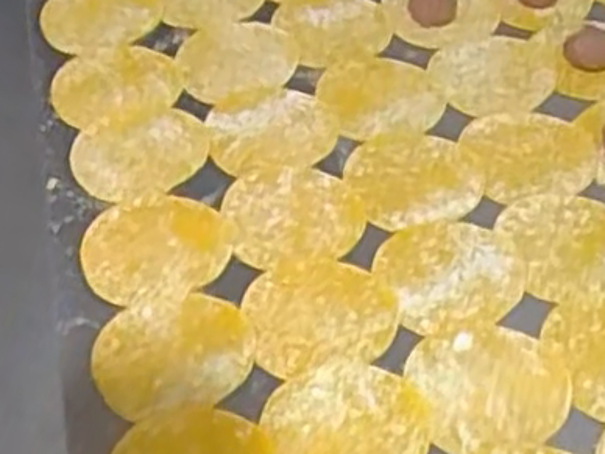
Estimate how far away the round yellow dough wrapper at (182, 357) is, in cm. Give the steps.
Edge pixels: (91, 377), (252, 338)
True size ≈ 9.2 cm
Size in the image = sqrt((252 - 91)^2 + (377 - 338)^2) = 166 px
Focal length ≈ 1030 px
Distance from the camera = focal length * true size / size in the image = 1030 * 9.2 / 166 = 57.1 cm
